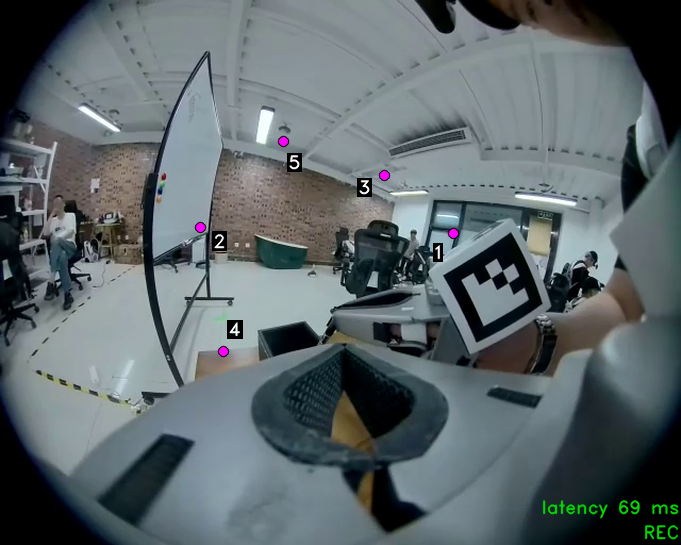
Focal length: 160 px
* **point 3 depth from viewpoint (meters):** 4.0
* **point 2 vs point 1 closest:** point 2
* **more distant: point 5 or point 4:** point 5
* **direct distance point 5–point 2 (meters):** 3.3
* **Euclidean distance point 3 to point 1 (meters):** 2.6
